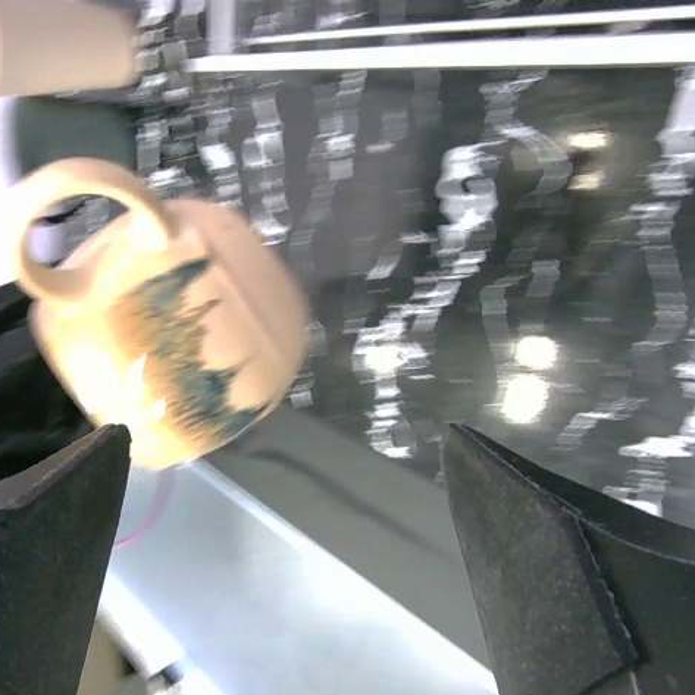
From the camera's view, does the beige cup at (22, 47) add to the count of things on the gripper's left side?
Yes.

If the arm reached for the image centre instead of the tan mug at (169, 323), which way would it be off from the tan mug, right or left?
Right.

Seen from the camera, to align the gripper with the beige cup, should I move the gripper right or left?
Left.

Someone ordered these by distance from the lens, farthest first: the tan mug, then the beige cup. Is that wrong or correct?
Wrong.

